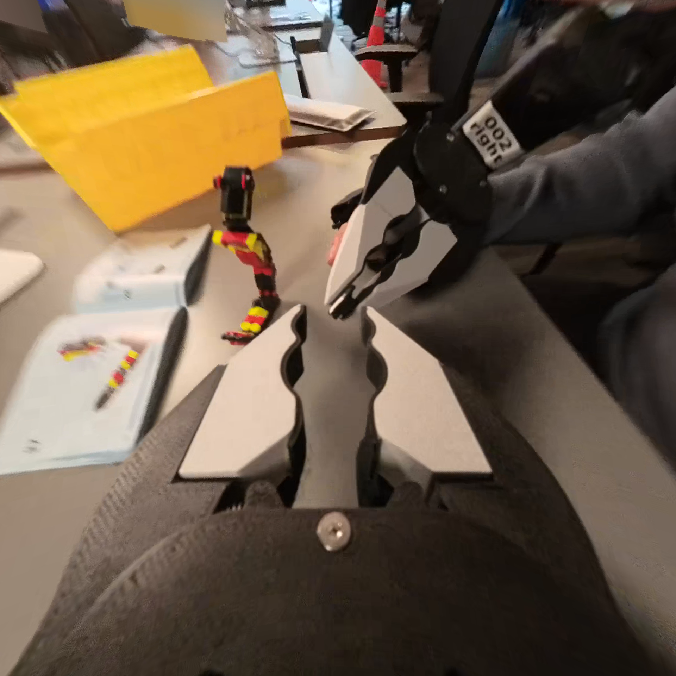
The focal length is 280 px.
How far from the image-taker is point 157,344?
0.223 meters

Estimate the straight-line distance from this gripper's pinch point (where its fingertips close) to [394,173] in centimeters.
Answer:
10.3

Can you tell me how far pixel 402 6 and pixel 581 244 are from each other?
4.598 metres

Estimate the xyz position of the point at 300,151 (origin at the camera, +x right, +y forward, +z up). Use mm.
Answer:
(-63, 474, 312)

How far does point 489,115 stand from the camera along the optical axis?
0.177 meters

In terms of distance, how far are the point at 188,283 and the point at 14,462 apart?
176 millimetres

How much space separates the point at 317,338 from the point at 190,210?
27.8cm

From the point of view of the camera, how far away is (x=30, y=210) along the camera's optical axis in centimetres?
39.1

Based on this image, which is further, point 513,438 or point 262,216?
point 262,216

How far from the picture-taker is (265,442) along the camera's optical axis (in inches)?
2.74

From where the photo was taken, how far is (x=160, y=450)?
0.221 feet

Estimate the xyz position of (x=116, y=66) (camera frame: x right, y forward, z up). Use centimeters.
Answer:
(-31.2, 40.0, 38.2)

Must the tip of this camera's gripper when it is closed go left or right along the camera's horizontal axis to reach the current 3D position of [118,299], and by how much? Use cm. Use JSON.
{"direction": "left", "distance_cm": 20.3}

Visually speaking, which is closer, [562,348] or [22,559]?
[22,559]

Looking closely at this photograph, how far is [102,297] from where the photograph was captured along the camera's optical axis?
26.3cm

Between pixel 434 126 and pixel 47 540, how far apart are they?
0.349 m

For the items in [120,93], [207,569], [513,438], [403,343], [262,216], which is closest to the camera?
[207,569]

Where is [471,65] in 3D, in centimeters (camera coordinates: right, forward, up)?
(35.6, 75.8, 72.9)

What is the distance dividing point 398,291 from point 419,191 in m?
0.078

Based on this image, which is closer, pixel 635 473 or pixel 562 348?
pixel 635 473

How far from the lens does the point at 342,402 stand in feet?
0.661

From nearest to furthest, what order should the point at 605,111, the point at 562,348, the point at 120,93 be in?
the point at 562,348 → the point at 120,93 → the point at 605,111

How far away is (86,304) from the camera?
10.30 inches

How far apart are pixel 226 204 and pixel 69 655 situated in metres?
0.197

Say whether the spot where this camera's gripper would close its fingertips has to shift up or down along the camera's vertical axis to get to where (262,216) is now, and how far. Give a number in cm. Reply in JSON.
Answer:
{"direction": "up", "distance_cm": 13.8}

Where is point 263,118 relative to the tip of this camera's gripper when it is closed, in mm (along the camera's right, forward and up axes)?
(-102, 234, 283)

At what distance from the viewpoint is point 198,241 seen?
316 millimetres
